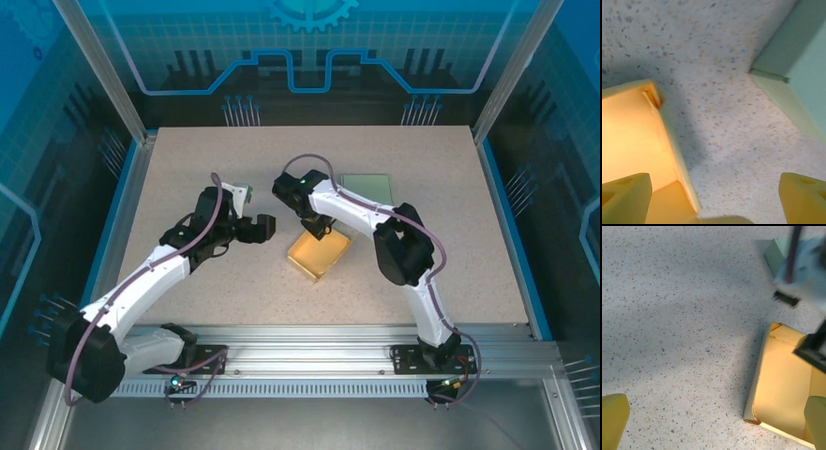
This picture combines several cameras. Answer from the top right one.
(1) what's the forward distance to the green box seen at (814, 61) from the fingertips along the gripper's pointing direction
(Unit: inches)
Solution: I'd say 3.3 in.
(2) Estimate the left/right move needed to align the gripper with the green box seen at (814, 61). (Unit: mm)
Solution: 82 mm right or so.
